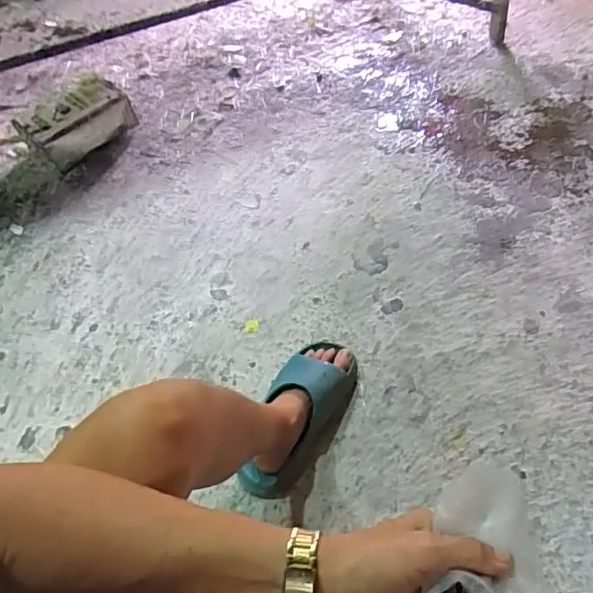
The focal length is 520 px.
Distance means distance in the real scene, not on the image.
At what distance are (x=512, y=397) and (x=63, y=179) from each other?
1.088 meters

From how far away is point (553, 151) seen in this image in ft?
3.890

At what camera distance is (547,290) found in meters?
0.960

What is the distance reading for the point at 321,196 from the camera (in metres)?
1.178

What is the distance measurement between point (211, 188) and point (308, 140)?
0.279 m

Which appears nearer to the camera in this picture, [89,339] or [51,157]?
[89,339]

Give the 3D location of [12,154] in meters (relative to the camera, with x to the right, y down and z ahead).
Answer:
(-0.695, -0.354, 1.318)

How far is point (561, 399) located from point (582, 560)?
0.235 meters

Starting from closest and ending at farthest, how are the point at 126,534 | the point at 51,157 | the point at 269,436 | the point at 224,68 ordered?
the point at 126,534, the point at 269,436, the point at 51,157, the point at 224,68

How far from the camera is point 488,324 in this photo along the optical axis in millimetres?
937

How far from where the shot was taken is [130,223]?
1.176 meters

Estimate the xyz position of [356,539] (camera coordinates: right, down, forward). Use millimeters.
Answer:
(40, 155, 346)

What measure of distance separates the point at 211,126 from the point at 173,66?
33.8cm

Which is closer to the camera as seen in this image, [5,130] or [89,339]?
[89,339]

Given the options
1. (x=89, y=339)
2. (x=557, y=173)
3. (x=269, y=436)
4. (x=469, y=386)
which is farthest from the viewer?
(x=557, y=173)

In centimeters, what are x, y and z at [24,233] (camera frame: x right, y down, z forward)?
(-58.8, -14.2, 117.8)

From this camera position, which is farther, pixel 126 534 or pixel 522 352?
pixel 522 352

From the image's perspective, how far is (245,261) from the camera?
108.6 cm

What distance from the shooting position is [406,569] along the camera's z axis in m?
0.328

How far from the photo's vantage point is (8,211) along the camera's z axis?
1.227 m

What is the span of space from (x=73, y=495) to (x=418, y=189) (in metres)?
0.977

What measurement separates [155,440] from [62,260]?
2.758 feet

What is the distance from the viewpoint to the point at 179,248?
3.663 feet
